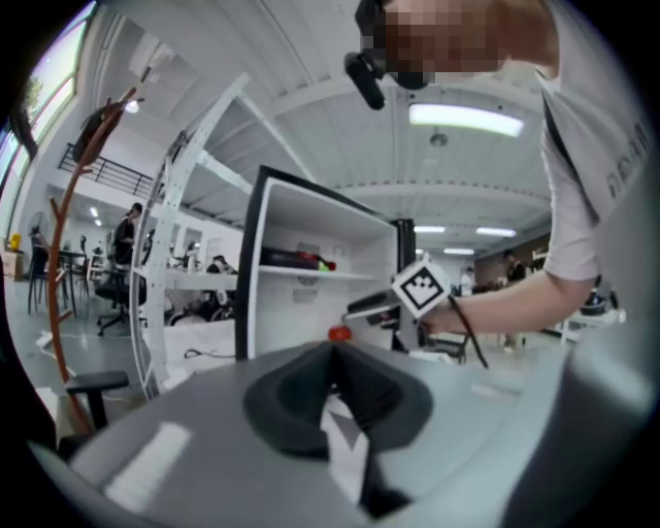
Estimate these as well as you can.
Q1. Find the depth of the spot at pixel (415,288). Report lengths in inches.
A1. Estimated at 8.5 in.

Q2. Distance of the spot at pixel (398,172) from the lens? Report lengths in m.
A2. Roughly 2.289 m from the viewpoint.

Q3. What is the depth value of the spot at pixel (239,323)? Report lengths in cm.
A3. That's 21.0 cm.

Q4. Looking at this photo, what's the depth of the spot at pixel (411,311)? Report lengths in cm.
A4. The camera is 21.7 cm from the spot at pixel (411,311).

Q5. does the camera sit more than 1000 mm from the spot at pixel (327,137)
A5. Yes.

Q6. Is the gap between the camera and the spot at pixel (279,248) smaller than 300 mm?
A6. No.

